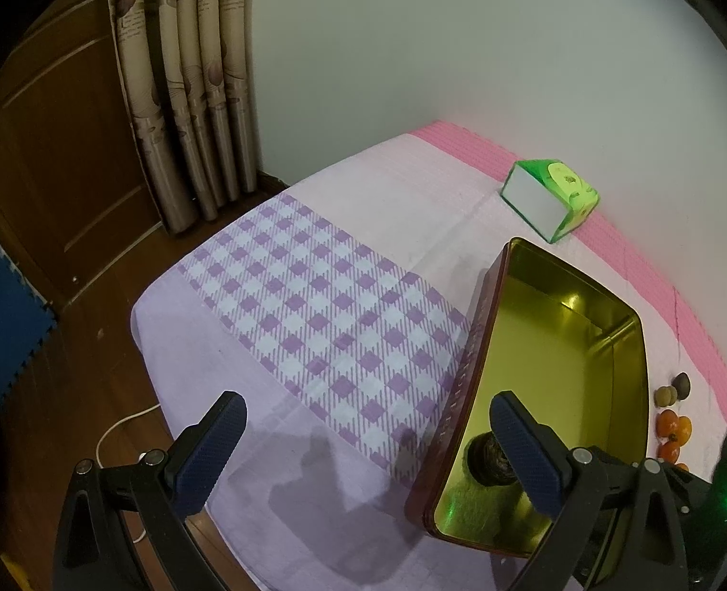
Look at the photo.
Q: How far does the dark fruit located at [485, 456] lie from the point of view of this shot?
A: 15.7cm
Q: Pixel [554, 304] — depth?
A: 25.1cm
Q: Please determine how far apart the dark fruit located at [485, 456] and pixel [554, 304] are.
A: 17.6cm
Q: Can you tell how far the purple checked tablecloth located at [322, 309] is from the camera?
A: 22.5cm
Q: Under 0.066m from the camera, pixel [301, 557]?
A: No
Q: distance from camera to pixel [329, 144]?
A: 74.1cm
